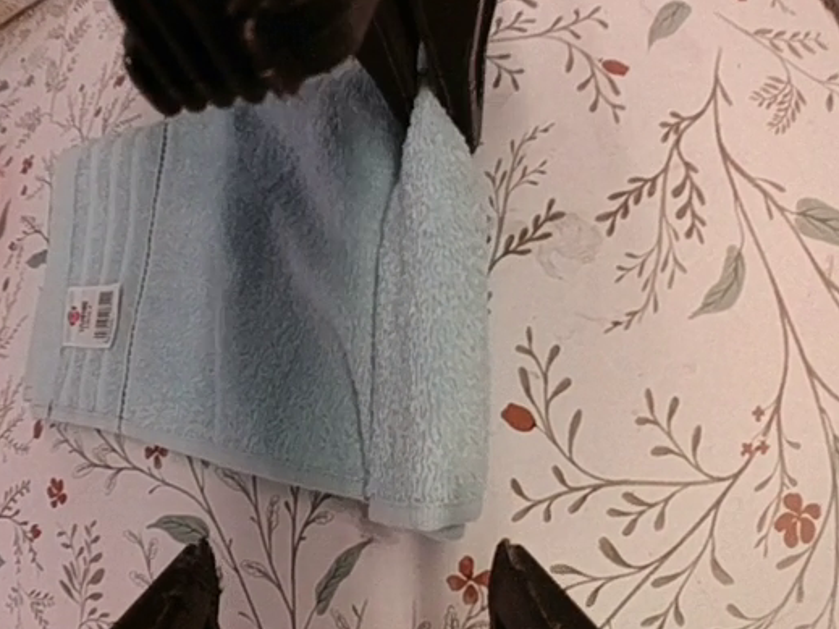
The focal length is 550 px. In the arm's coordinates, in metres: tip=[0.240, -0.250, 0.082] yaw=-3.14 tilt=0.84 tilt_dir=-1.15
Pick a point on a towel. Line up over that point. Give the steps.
Towel: at (262, 308)
Spot straight below the gripper: (418, 544)
Error right in the image ≈ -0.069 m
Error up in the image ≈ 0.077 m
Image right, in the arm's axes = (cos(yaw), sin(yaw)) = (cos(-3.14), sin(-3.14)) = (-1.000, -0.002)
Image up, in the arm's axes = (-sin(yaw), cos(yaw)) = (0.002, -1.000)
Move = error right · image right + error up · image up = -0.069 · (-1.000, -0.002) + 0.077 · (0.002, -1.000) = (0.069, -0.077) m
Goal = tip + move = (0.240, -0.250) + (0.069, -0.077) = (0.309, -0.327) m
Distance to move = √(0.069² + (-0.077)²) = 0.103 m
Already lined up (within 0.02 m)? 0.103 ≥ 0.02, so no
